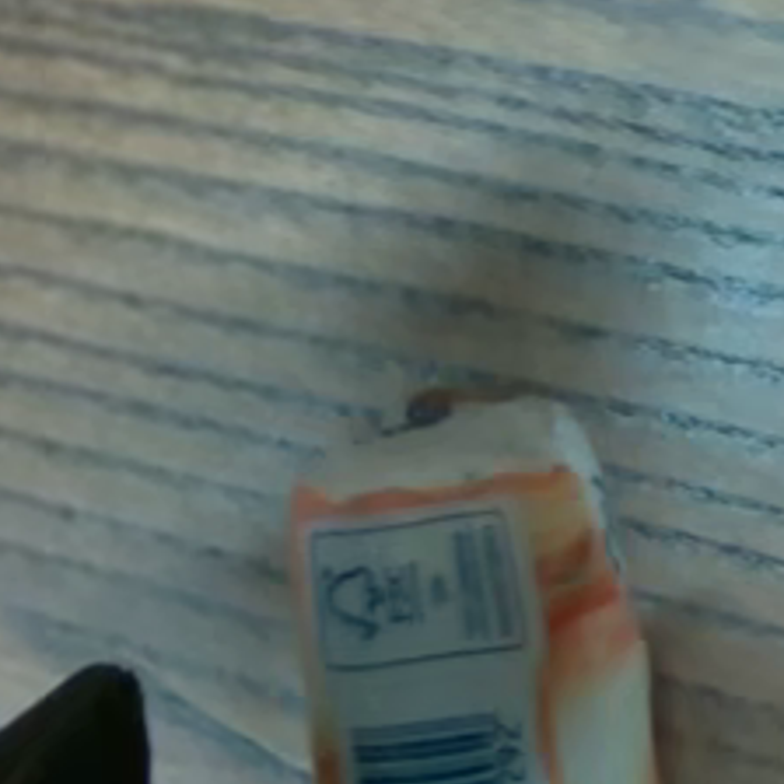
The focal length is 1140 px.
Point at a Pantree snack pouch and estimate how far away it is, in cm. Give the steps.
Pixel: (474, 652)
Endpoints: (314, 704), (644, 666)
Apparent size = √((644 − 314)² + (704 − 666)²) = 332 px
Physical size ≈ 2.5 cm
Distance from the camera = focal length × physical size ÷ apparent size = 1140 × 2.5 ÷ 332 = 8.6 cm
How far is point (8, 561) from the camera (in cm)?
14.0
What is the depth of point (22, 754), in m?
0.074
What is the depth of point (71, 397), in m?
0.141
